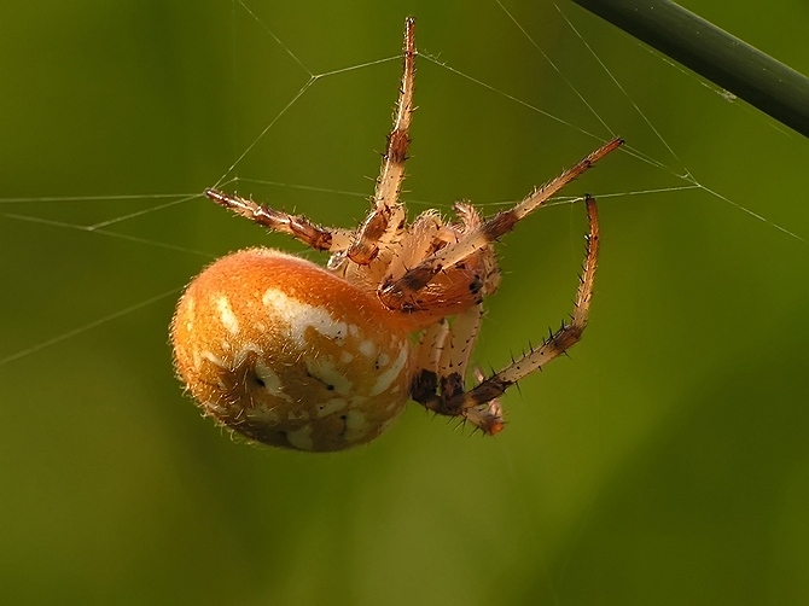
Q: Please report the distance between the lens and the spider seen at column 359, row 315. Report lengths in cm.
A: Depth: 6.8 cm.
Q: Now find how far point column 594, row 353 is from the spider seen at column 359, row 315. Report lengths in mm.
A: 22 mm or so.
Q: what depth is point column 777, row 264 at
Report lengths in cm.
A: Around 7.8 cm.
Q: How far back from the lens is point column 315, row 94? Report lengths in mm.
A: Its depth is about 83 mm.
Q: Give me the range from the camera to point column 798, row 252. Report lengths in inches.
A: The depth is 3.0 in.
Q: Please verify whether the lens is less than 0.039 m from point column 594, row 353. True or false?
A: false
